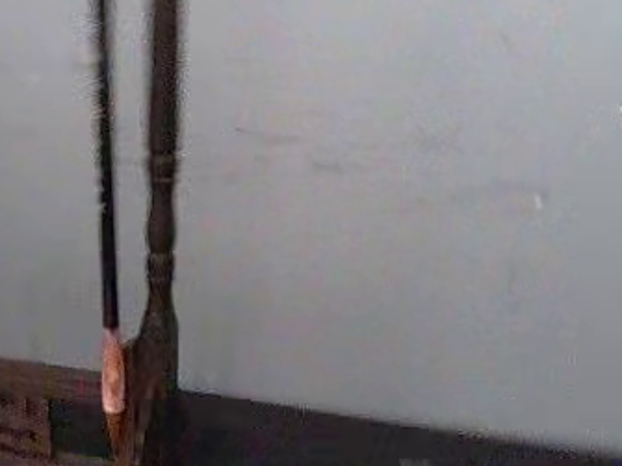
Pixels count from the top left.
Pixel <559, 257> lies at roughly 44.2cm from the camera.
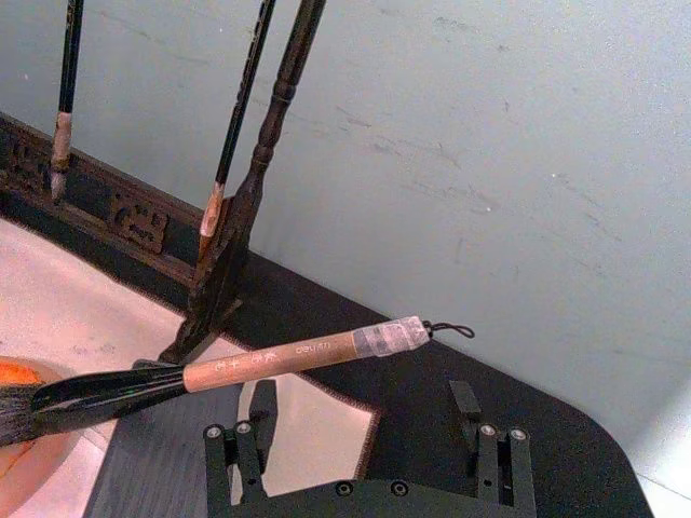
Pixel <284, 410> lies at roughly 30.5cm from the camera.
